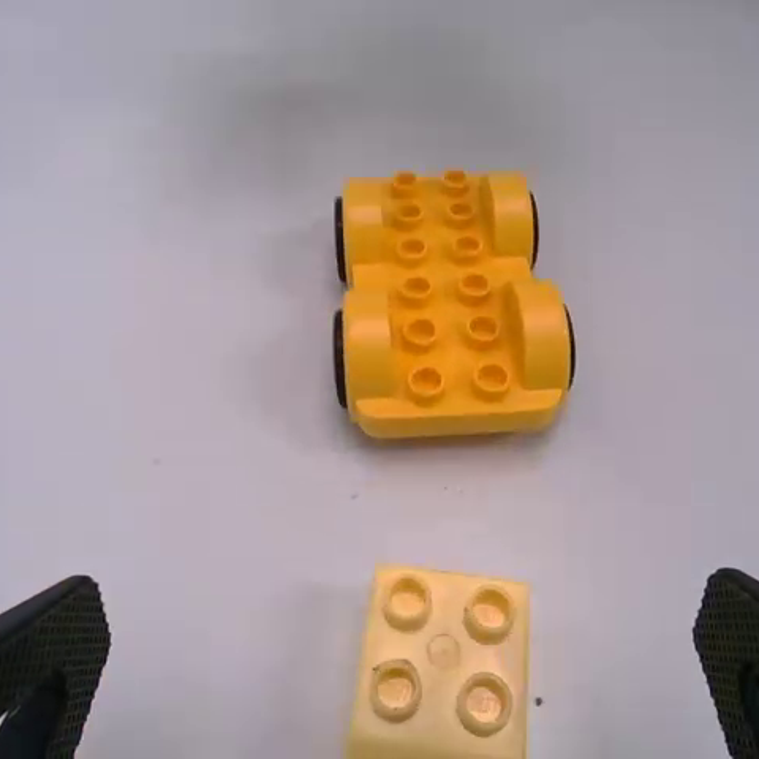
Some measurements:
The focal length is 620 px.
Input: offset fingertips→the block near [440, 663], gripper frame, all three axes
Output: 1 centimetre right, 3 centimetres down, 1 centimetre forward
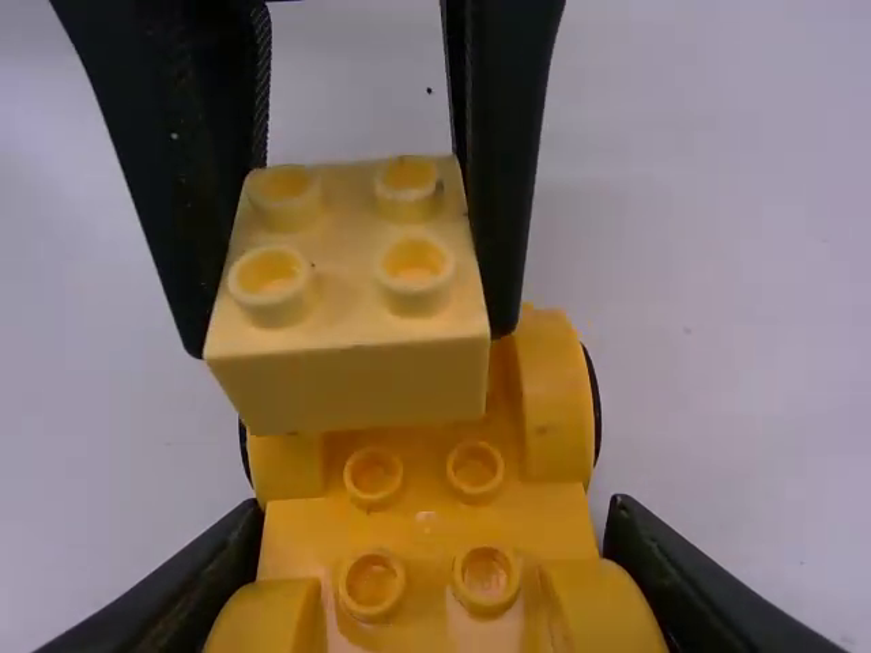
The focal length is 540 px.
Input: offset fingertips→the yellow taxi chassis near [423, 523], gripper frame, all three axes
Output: 0 centimetres left, 1 centimetre up, 1 centimetre back
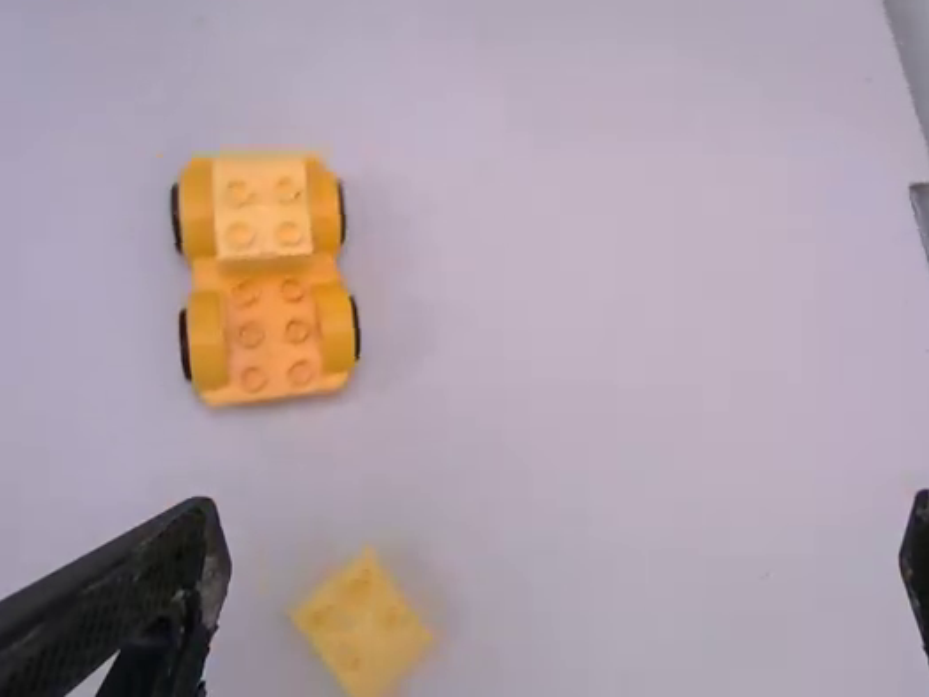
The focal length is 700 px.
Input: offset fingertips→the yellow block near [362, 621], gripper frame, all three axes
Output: 7 centimetres left, 14 centimetres down, 10 centimetres forward
